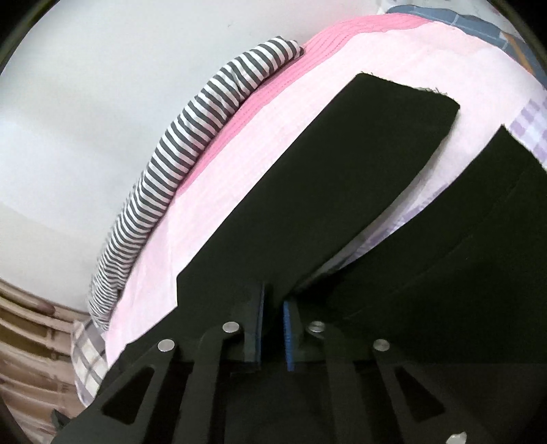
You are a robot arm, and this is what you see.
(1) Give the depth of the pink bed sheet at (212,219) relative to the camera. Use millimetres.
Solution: About 248 mm from the camera.
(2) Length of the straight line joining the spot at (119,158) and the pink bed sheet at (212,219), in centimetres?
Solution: 37.6 cm or so.
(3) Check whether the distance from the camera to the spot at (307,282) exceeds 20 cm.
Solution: no
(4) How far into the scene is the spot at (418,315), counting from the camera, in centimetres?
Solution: Its depth is about 8.4 cm.
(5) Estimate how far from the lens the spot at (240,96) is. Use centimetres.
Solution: 29.9 cm or so.
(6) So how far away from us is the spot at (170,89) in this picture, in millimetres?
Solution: 334 mm.
